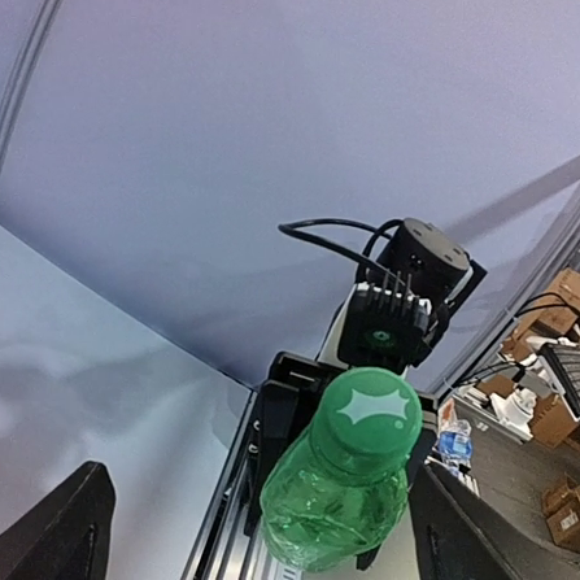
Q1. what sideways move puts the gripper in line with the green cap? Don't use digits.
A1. three centimetres to the right

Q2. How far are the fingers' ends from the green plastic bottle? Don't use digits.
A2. five centimetres

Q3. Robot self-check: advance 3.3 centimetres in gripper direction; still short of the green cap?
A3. nope

